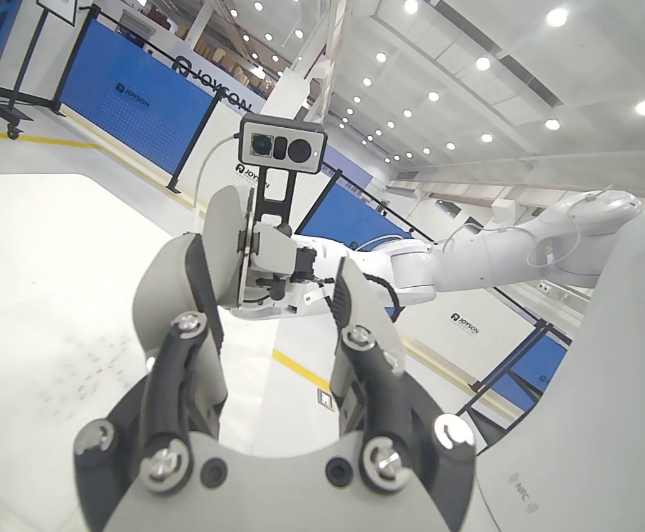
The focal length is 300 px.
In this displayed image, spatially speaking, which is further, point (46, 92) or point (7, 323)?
point (46, 92)

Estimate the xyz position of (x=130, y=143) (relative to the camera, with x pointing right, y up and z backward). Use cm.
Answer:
(-196.5, 126.6, -278.7)

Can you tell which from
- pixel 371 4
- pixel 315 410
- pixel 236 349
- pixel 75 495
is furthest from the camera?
pixel 371 4

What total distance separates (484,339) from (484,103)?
12.832 ft

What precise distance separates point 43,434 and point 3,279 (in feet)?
0.686

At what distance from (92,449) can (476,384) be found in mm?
4588

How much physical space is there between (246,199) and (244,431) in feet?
1.185

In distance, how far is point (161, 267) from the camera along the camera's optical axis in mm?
96

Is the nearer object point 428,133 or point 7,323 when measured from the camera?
point 7,323

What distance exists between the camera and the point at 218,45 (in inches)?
219.55

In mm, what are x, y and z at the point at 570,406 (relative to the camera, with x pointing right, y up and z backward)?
(244, -138, -302)

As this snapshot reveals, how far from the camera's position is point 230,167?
9.513 feet

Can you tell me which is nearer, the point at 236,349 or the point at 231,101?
the point at 236,349

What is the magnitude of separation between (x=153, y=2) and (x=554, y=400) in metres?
7.498

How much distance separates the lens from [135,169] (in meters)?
2.813

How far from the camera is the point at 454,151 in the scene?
6.815 meters

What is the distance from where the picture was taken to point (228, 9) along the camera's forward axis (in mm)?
5377

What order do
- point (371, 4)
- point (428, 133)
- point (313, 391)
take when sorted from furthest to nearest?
point (428, 133) → point (371, 4) → point (313, 391)

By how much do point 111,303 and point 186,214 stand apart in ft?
8.831

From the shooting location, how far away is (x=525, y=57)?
3.815 meters

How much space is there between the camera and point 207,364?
8.5cm

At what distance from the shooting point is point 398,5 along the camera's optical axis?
412.0 cm

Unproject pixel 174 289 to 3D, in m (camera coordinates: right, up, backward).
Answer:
(-0.050, -0.008, -0.094)
